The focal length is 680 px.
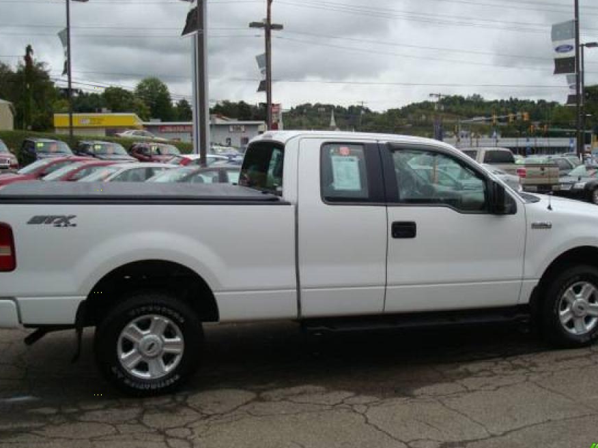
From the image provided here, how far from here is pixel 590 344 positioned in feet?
20.3

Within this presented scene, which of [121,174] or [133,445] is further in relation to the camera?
[121,174]

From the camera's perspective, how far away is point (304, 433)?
439 cm

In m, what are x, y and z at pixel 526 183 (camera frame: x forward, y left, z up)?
(24.78, -8.39, 1.48)

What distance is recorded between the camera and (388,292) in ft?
17.7

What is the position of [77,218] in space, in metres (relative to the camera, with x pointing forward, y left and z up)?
(4.75, 1.55, 0.04)

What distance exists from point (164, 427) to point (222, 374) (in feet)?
3.88

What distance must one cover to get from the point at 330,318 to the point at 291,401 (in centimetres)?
75

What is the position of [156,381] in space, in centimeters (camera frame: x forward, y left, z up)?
(501, 105, -116)

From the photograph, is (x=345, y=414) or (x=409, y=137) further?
(x=409, y=137)

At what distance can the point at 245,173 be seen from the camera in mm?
6554

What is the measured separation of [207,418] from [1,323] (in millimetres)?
1583

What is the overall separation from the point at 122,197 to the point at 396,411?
2.48 metres

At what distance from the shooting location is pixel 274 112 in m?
37.9

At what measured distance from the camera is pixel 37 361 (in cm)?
599

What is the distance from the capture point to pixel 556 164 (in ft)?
90.6

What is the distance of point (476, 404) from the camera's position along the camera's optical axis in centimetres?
487

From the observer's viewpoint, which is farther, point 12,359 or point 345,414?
point 12,359

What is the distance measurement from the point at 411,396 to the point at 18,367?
331 cm

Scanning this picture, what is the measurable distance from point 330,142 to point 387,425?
7.42 ft

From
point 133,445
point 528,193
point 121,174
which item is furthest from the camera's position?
point 121,174

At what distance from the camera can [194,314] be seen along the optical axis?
512 cm

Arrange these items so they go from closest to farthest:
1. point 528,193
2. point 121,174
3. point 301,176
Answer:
point 301,176 < point 528,193 < point 121,174
